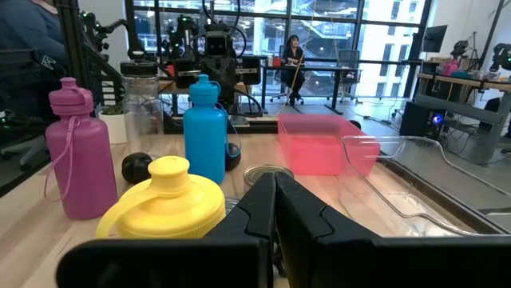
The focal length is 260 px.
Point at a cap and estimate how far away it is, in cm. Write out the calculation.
Position in the image: (204, 90)
Edge pixels: (189, 88), (219, 88)
Size in the image = 219 − 189 = 30 px
Physical size ≈ 4.9 cm
Distance = focal length × physical size / size in the image = 260 × 4.9 / 30 = 42.5 cm
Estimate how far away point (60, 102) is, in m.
0.321
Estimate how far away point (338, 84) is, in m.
4.665
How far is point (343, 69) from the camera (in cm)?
449.0
